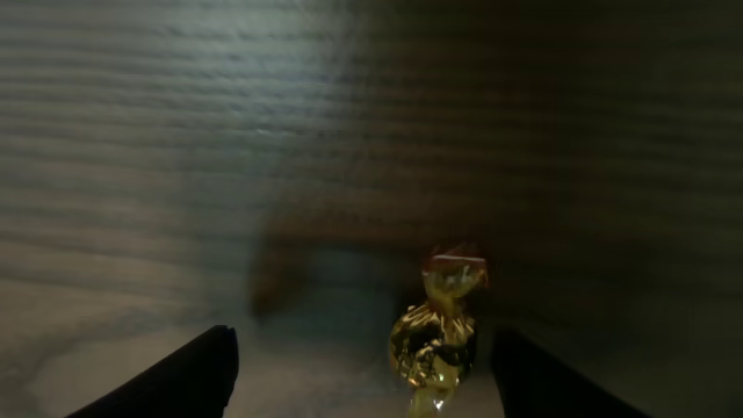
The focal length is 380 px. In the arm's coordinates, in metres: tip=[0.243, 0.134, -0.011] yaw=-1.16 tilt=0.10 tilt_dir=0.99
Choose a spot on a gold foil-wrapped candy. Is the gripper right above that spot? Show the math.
Gold foil-wrapped candy: at (439, 331)
Going straight down, the gripper lands at: (371, 322)
Error right in the image ≈ 0.017 m
Error up in the image ≈ 0.006 m, ignoring height (the point only appears below the landing spot because of the viewpoint)
Image right, in the arm's axes = (cos(yaw), sin(yaw)) = (cos(-1.16), sin(-1.16)) = (0.399, -0.917)
Image up, in the arm's axes = (-sin(yaw), cos(yaw)) = (0.917, 0.399)
Move = error right · image right + error up · image up = 0.017 · (0.399, -0.917) + 0.006 · (0.917, 0.399) = (0.012, -0.013) m
Goal = tip + move = (0.243, 0.134) + (0.012, -0.013) = (0.255, 0.121) m
Length of the move = √(0.012² + (-0.013)²) = 0.018 m
Lined up (within 0.02 m)? 0.018 < 0.02, so yes
